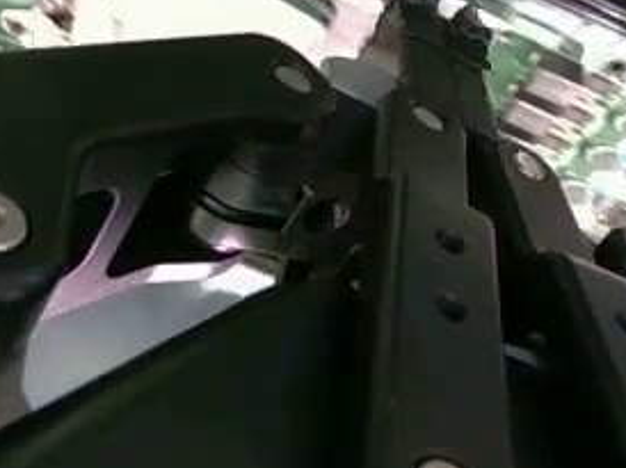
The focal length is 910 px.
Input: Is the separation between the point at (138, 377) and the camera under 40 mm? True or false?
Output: False.
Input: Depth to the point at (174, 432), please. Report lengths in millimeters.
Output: 69 mm.
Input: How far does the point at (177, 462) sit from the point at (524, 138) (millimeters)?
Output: 146 mm.
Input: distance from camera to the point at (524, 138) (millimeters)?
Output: 197 mm.
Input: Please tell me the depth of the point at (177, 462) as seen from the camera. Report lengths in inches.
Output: 2.7 in.
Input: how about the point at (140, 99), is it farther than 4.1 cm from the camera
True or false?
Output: True.
